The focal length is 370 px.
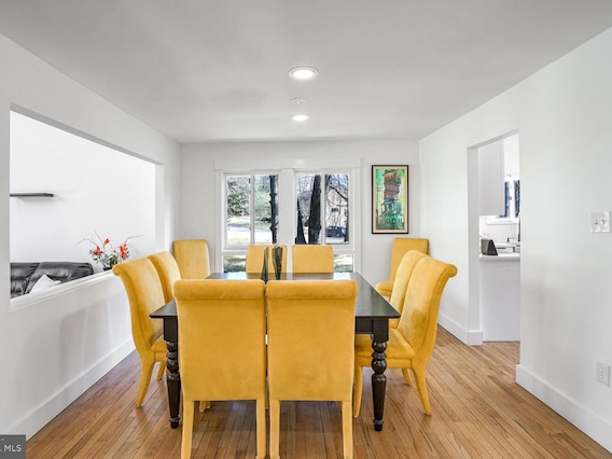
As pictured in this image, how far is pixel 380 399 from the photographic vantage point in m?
2.22

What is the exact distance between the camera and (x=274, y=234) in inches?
206

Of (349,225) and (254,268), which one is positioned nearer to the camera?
(254,268)

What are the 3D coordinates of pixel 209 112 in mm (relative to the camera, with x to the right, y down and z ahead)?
(-925, -1119, 3555)

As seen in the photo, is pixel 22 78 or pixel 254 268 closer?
pixel 22 78

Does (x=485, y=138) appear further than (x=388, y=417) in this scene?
Yes

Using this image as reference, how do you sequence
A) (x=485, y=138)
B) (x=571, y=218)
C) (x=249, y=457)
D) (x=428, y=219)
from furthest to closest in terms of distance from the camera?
(x=428, y=219) > (x=485, y=138) > (x=571, y=218) > (x=249, y=457)

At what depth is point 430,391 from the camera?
110 inches

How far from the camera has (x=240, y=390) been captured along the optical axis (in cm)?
194

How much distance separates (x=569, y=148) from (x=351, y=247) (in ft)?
9.91

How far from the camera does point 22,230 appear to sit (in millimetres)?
4453

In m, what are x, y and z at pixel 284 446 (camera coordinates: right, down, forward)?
(-0.12, 1.23, 2.11)

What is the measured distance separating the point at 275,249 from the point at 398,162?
2815mm

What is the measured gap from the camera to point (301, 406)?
257 cm

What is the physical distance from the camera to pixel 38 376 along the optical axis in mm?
2300

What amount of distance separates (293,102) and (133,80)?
1.29 meters

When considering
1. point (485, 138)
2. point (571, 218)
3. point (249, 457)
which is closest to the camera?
point (249, 457)

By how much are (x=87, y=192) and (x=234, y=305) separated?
3.57 metres

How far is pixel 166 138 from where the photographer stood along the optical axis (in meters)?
4.58

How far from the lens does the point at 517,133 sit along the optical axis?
3060 mm

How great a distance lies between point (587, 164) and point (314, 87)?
187 centimetres

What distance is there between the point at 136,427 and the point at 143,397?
299 mm

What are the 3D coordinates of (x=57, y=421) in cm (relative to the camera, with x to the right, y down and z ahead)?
(-160, 124, 237)
